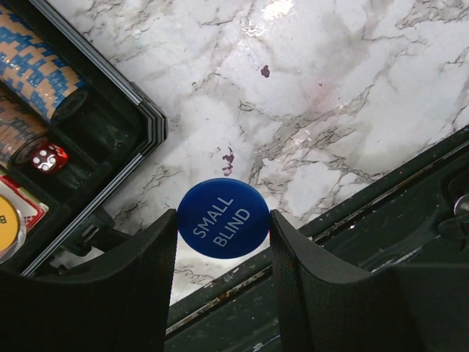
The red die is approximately 2.2 cm in width.
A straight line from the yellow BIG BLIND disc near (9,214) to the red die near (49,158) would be 4.7 cm long.
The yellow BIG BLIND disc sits 20.0 cm from the camera.
